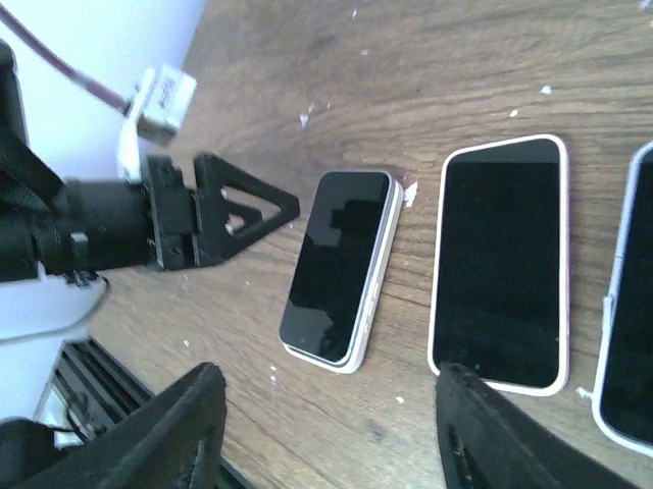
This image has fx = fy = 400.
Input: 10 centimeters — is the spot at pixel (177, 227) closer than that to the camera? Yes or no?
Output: No.
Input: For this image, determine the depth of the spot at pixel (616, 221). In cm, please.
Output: Estimated at 21 centimeters.
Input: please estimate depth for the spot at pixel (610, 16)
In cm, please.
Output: The camera is 24 centimeters from the spot at pixel (610, 16).
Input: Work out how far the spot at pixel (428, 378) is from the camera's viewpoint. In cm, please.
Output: Estimated at 25 centimeters.
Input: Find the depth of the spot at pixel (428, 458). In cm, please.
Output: The camera is 24 centimeters from the spot at pixel (428, 458).
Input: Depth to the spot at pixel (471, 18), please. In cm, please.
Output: 31 centimeters or so.
